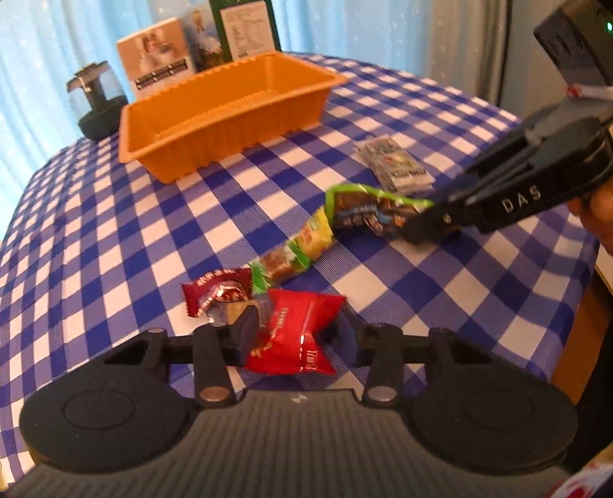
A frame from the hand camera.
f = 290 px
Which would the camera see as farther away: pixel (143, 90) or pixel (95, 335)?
pixel (143, 90)
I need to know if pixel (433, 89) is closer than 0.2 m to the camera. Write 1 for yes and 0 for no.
0
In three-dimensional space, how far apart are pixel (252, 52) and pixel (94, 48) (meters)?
0.530
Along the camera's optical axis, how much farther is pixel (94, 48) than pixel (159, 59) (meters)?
0.087
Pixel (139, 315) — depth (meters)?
0.196
